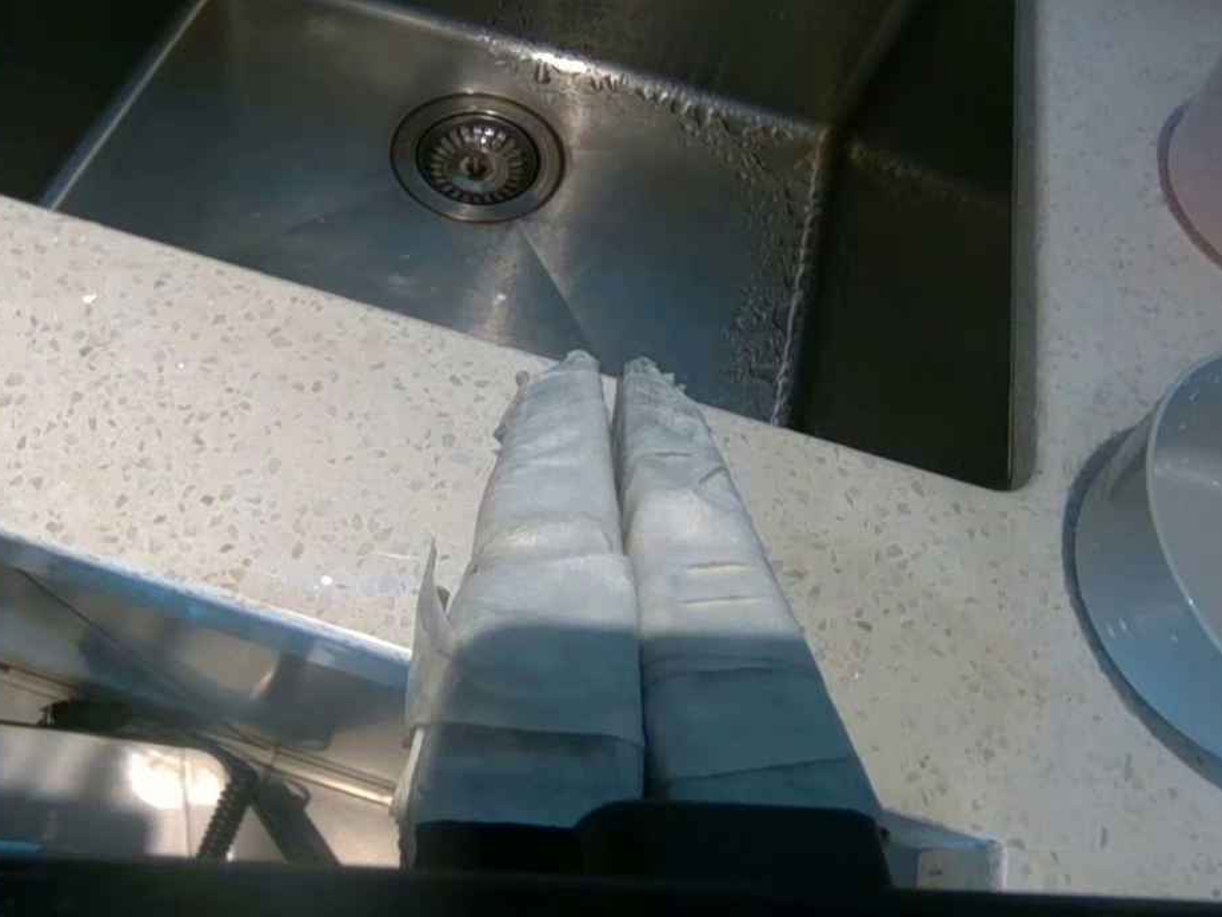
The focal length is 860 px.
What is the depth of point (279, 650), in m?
0.23
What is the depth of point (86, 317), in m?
0.25
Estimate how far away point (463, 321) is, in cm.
52.9
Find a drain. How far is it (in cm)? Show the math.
Pixel: (478, 154)
Endpoints: (391, 157), (560, 157)
Apparent size = 560 − 391 = 169 px
Physical size ≈ 11.6 cm
Depth = focal length × physical size ÷ apparent size = 860 × 11.6 ÷ 169 = 59.0 cm
